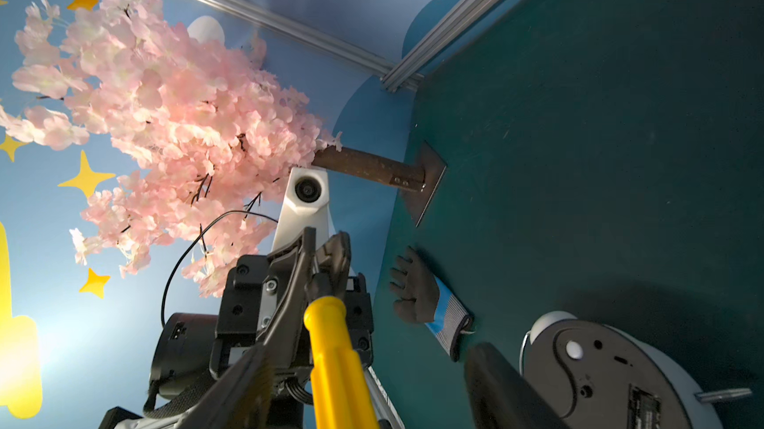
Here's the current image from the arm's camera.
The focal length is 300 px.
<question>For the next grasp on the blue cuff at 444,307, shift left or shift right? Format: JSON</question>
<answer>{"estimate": "right"}</answer>
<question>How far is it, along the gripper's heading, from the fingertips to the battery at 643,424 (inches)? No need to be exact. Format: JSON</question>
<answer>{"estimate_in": 2}</answer>
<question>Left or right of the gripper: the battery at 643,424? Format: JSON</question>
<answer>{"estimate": "right"}</answer>
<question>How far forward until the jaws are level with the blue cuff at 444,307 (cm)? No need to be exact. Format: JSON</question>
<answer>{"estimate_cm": 29}</answer>
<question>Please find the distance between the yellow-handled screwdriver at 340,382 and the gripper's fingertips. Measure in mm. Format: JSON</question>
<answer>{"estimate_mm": 8}</answer>
